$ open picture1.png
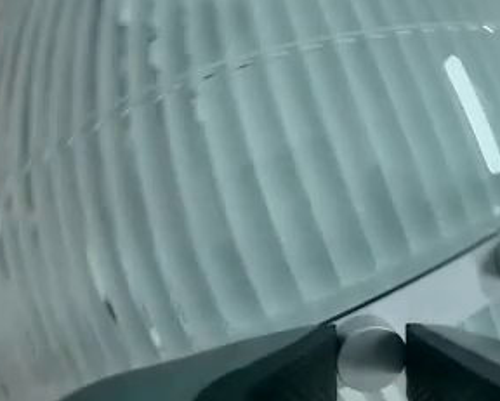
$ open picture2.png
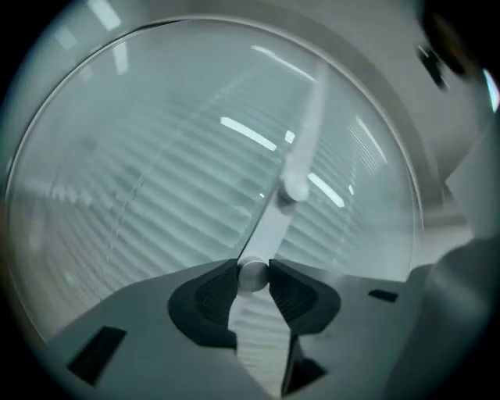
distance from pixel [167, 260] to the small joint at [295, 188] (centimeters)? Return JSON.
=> {"answer_cm": 17.8}
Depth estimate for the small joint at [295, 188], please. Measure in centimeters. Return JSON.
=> {"answer_cm": 11.6}
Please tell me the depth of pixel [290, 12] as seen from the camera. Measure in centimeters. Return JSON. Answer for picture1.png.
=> {"answer_cm": 15.8}
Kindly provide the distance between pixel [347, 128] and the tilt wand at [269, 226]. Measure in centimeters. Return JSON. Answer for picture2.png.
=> {"answer_cm": 42.0}
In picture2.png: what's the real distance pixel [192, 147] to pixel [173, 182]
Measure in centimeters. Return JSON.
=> {"answer_cm": 6.0}
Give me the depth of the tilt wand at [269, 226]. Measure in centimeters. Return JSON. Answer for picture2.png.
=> {"answer_cm": 11.7}
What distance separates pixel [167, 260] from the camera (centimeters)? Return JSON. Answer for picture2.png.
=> {"answer_cm": 12.3}
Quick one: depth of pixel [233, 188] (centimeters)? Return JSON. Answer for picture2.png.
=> {"answer_cm": 16.1}
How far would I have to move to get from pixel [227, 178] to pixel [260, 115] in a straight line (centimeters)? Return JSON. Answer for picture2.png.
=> {"answer_cm": 14.6}
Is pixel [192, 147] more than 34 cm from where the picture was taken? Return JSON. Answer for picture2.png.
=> {"answer": false}
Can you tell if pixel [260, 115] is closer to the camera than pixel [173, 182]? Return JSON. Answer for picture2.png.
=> {"answer": false}
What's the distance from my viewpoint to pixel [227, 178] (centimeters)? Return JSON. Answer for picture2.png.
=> {"answer_cm": 16.2}
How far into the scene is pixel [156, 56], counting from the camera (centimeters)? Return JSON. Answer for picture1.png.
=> {"answer_cm": 17.1}
